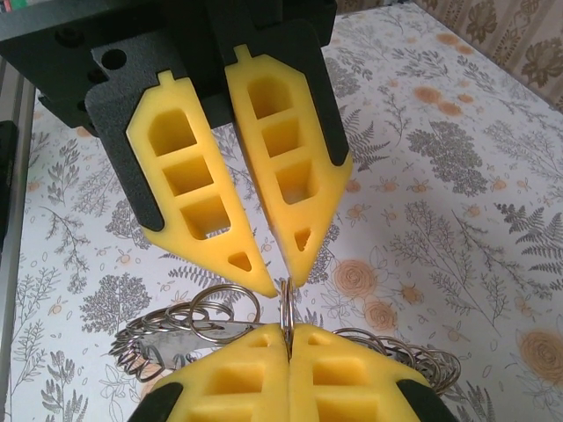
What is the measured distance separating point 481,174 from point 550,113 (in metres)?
0.181

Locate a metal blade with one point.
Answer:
(172, 344)

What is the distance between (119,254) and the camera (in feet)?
1.144

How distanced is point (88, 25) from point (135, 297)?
0.919 feet

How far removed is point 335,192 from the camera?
0.099 metres

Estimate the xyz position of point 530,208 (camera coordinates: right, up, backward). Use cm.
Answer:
(27.7, 0.2, -38.3)

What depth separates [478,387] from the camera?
276 millimetres

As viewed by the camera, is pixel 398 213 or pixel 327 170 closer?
pixel 327 170

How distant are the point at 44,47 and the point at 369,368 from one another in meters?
0.111

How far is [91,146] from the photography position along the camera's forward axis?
44.2cm

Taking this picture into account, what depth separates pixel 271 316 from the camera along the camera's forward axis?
311mm

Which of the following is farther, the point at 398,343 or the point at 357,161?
the point at 357,161

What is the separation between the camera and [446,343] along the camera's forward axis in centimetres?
29.7

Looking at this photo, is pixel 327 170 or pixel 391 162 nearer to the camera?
pixel 327 170

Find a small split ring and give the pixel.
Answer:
(286,306)

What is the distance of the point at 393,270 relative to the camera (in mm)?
338

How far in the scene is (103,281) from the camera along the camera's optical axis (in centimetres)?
33.1

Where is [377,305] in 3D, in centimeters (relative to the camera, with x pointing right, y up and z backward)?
(8.7, -8.8, -31.7)
